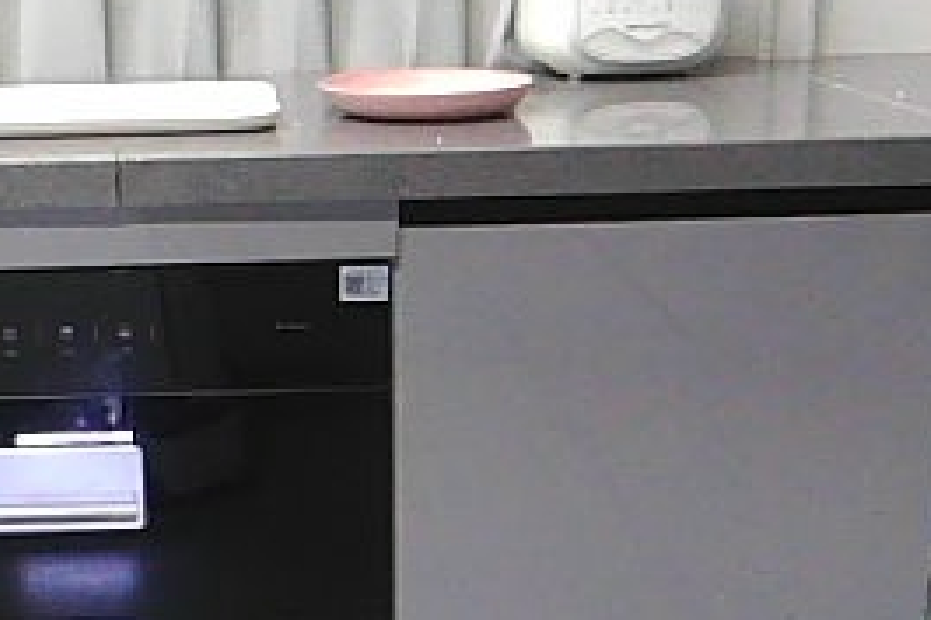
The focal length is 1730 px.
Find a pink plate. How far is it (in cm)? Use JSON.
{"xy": [372, 92], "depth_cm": 152.7}
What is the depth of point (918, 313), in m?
1.429
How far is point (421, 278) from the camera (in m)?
1.411
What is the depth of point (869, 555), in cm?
149.6
